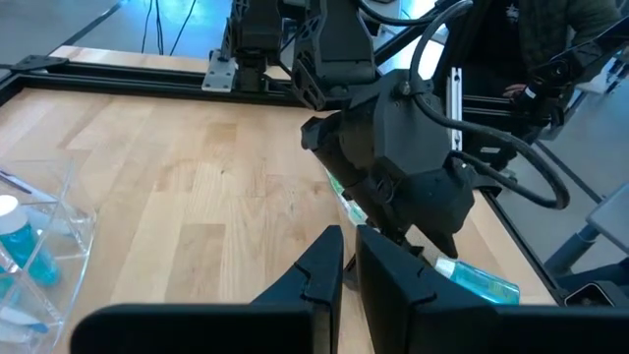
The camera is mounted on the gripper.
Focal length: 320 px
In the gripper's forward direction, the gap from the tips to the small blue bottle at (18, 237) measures 11.3 centimeters.
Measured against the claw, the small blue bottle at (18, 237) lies left.
